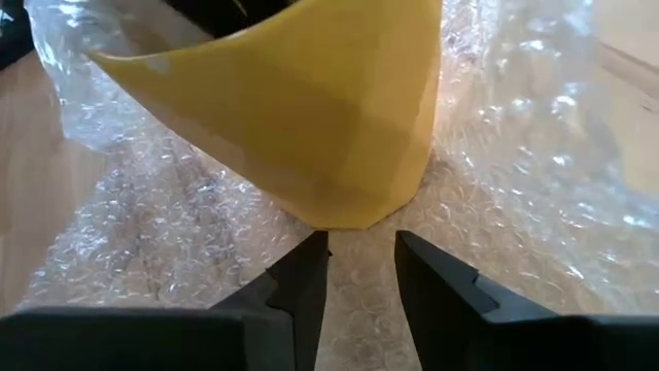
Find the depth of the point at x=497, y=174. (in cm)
Roughly 13.2 centimetres from the viewpoint.
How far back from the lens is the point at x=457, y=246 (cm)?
Approximately 12.4 centimetres.
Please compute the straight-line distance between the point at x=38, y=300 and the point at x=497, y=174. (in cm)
About 23.0 centimetres apart.
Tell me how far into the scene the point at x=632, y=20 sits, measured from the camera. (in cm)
It's roughly 14.8 centimetres from the lens.
